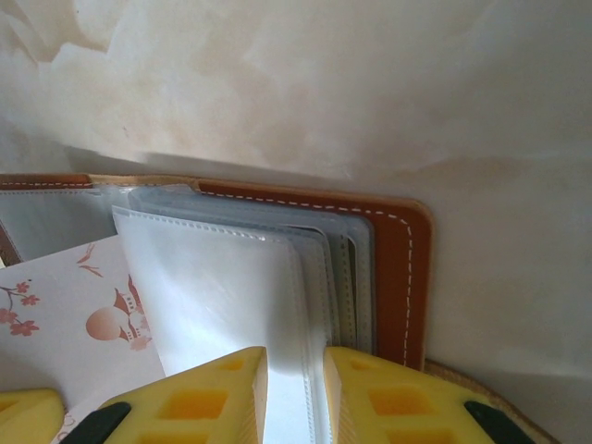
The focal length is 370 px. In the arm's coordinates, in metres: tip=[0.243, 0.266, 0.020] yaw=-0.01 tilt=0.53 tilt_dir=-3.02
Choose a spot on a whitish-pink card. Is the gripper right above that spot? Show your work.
Whitish-pink card: pixel (65, 324)
Spot straight below the gripper: (298, 363)
Error right in the picture ≈ -0.068 m
Error up in the picture ≈ -0.002 m
Picture right, in the arm's axes = (cos(yaw), sin(yaw)) = (cos(-0.01), sin(-0.01)) = (1.000, -0.010)
Picture up, in the arm's axes = (-sin(yaw), cos(yaw)) = (0.010, 1.000)
Move = error right * picture right + error up * picture up = -0.068 * (1.000, -0.010) + (-0.002) * (0.010, 1.000) = (-0.068, -0.001) m
Target = tip + move = (0.243, 0.266) + (-0.068, -0.001) = (0.175, 0.265) m
Distance to move = sqrt((-0.068)^2 + (-0.001)^2) = 0.068 m
Lined up (within 0.02 m)? 0.068 >= 0.02, so no
